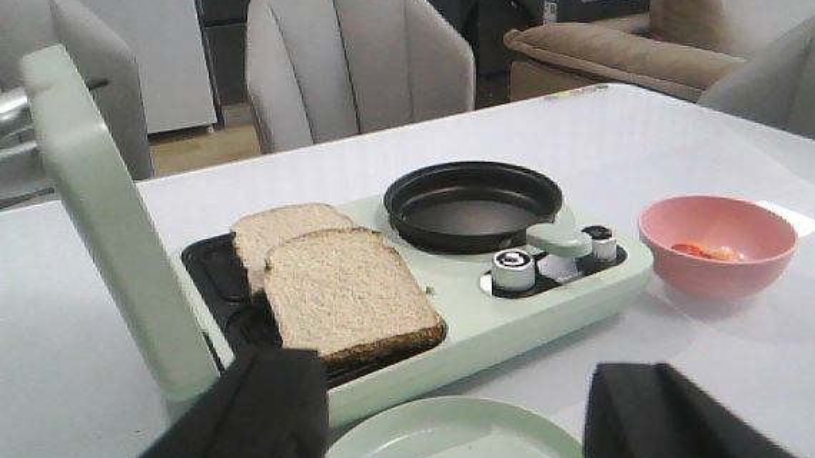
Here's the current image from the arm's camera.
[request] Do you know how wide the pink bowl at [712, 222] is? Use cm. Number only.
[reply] 12.1
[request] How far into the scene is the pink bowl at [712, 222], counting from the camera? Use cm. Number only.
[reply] 67.4
